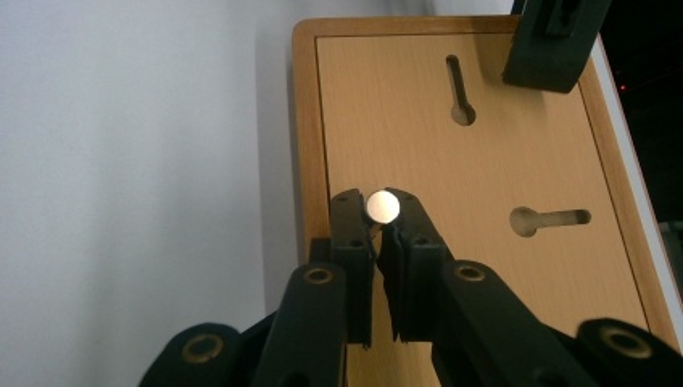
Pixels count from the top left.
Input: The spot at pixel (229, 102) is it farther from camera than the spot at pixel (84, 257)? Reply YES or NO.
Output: YES
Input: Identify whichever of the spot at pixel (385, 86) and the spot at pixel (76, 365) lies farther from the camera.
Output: the spot at pixel (385, 86)
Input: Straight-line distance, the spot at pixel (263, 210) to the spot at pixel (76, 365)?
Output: 7.1 centimeters
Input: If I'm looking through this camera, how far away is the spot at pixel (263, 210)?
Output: 13.5 centimeters
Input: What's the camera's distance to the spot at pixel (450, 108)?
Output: 12.2 centimeters
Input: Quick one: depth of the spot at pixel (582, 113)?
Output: 12.4 centimeters
